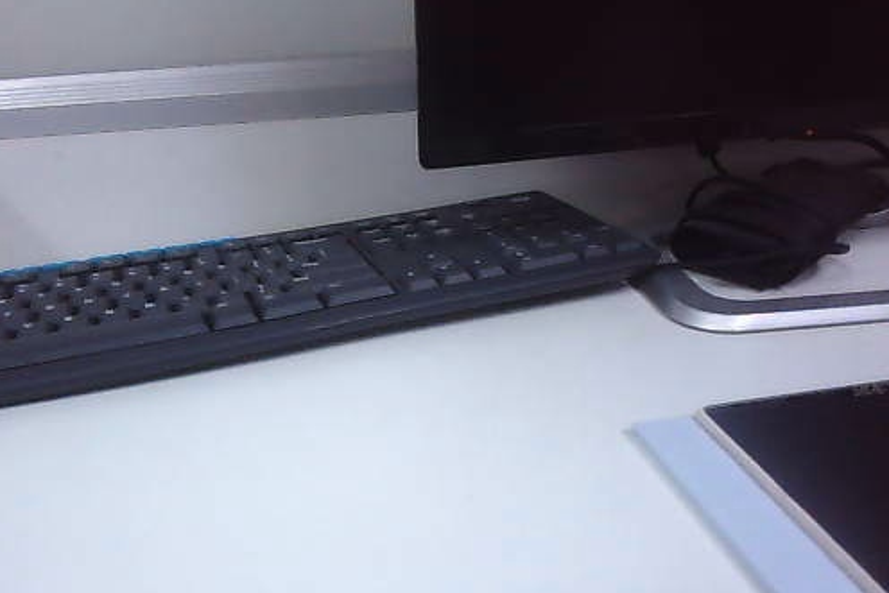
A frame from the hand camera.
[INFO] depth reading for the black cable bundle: 43.6 cm
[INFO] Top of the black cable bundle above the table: 4.0 cm
